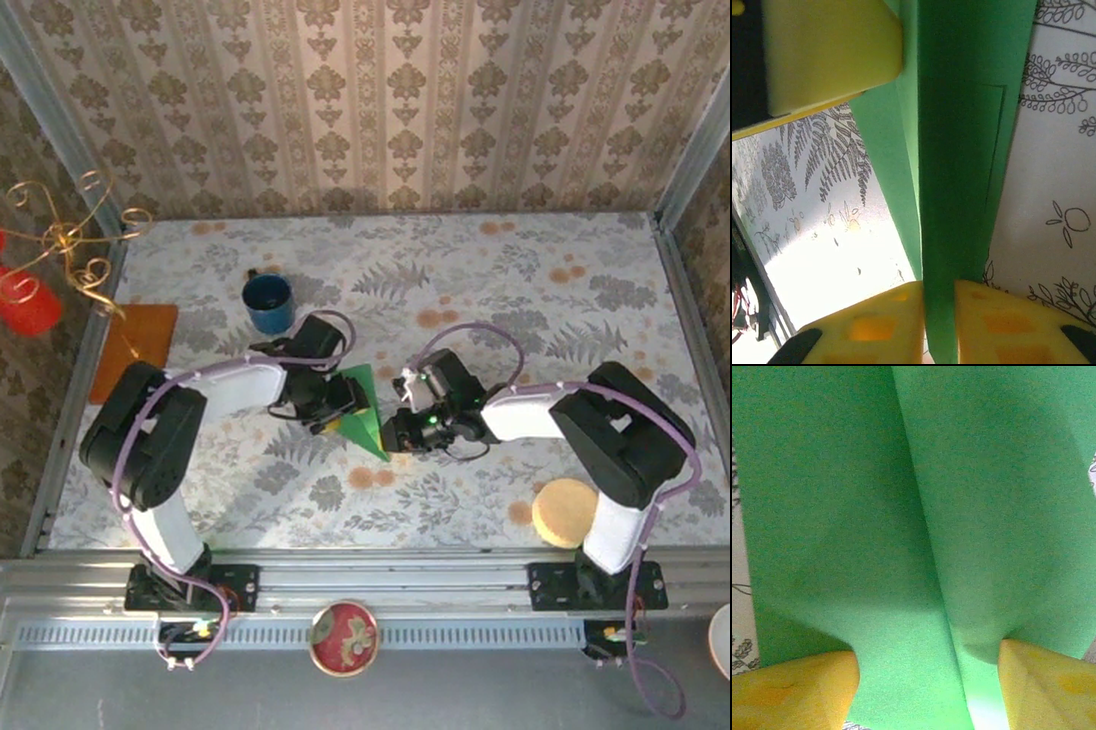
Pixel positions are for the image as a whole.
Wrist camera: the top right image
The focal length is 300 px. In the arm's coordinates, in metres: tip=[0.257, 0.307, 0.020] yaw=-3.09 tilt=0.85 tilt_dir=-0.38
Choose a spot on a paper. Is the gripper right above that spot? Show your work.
Paper: pixel (956, 152)
Spot straight below the gripper: (939, 294)
Gap right in the image ~ 0.007 m
Gap up in the image ~ 0.045 m
Image right, in the arm's axes = (cos(yaw), sin(yaw)) = (cos(-3.09), sin(-3.09)) = (-0.999, -0.052)
Image up, in the arm's axes = (-sin(yaw), cos(yaw)) = (0.052, -0.999)
Move = gap right * image right + gap up * image up = 0.007 * (-0.999, -0.052) + 0.045 * (0.052, -0.999) = (-0.005, -0.045) m
Target = tip + move = (0.257, 0.307) + (-0.005, -0.045) = (0.252, 0.262) m
Distance to move = sqrt((-0.005)**2 + (-0.045)**2) = 0.045 m
Lined up (within 0.02 m)? 0.045 >= 0.02, so no
